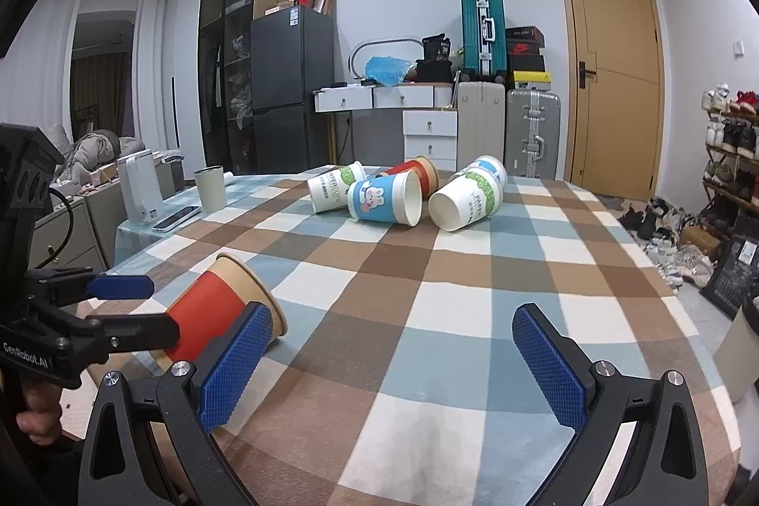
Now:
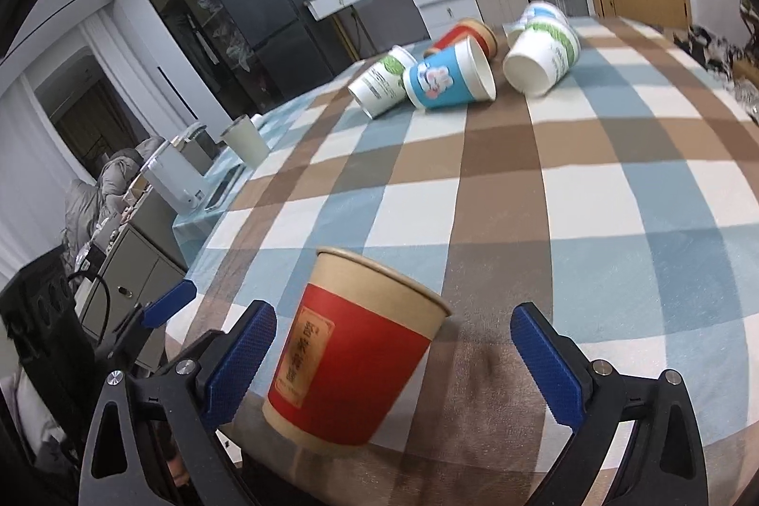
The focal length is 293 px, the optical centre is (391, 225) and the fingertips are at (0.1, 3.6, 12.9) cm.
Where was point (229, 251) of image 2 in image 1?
[164, 262]
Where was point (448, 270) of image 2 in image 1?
[319, 327]
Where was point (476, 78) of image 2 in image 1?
[401, 204]
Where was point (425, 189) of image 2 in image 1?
[328, 272]
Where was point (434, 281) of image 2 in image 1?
[307, 331]
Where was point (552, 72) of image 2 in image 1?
[466, 214]
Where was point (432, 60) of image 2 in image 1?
[376, 181]
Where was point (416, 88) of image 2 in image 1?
[355, 198]
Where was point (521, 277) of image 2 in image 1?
[371, 345]
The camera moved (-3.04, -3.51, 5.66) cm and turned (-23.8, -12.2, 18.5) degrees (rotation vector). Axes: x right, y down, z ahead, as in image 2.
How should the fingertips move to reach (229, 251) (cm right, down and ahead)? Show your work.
Same point in image 1: (164, 262)
Lens distortion: too large to triangulate
Depth ~ 30.4 cm
Right of the camera ~ -19.0 cm
Down from the camera ~ 3.1 cm
From the fingertips = (right, down, depth) - fingertips = (-19.0, 3.1, 30.4) - (0.1, 3.6, 12.9) = (-19.1, -0.5, 17.5) cm
If I closed now, would that point be between the fingertips? no
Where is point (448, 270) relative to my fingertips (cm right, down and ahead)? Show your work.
Same point in image 1: (319, 327)
Lens distortion: too large to triangulate
Depth ~ 17.5 cm
Right of the camera = (x - centre x) * depth / focal length = (448 - 391) * 17.5 / 293 = 3.4 cm
Down from the camera = (y - centre y) * depth / focal length = (270 - 225) * 17.5 / 293 = 2.7 cm
From the fingertips = (right, down, depth) - fingertips = (3.4, 2.7, 17.5) - (0.1, 3.6, 12.9) = (3.3, -0.9, 4.6) cm
If I closed now, would that point be between the fingertips? no
